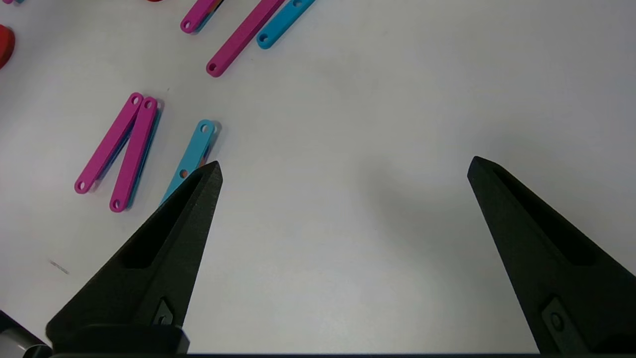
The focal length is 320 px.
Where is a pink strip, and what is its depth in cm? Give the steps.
Pixel: (116, 134)
Edges: (78, 193), (141, 95)
Apparent span = sqrt((141 - 78)^2 + (193 - 95)^2) = 117 px
Actual span: about 13.0 cm
Depth = focal length * actual span / apparent span = 320 * 13.0 / 117 = 35.6 cm
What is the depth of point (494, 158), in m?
0.261
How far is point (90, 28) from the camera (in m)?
0.419
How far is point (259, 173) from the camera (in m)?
0.313
